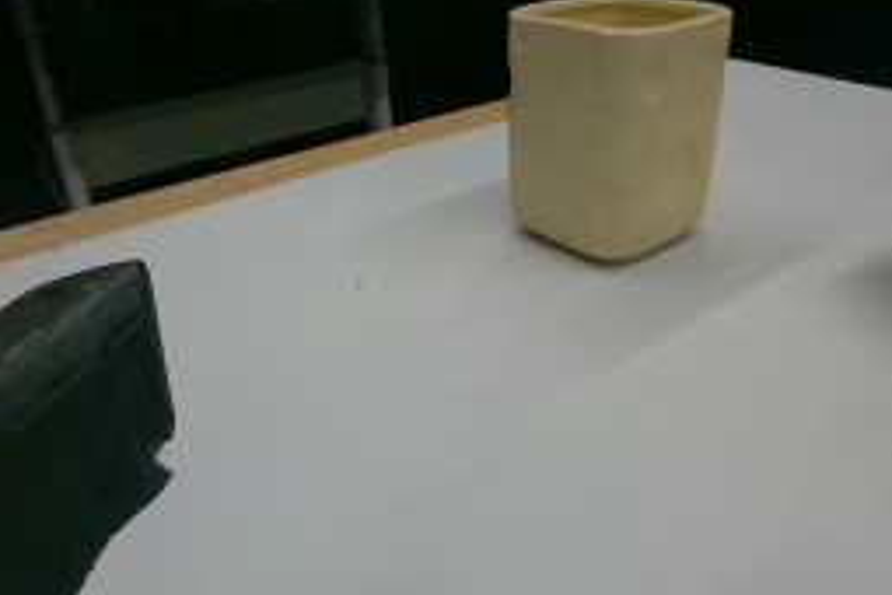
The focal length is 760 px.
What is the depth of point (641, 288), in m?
0.35
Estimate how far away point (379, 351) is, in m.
0.31
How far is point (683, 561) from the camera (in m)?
0.22
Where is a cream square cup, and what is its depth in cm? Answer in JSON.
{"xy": [617, 57], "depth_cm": 31.1}
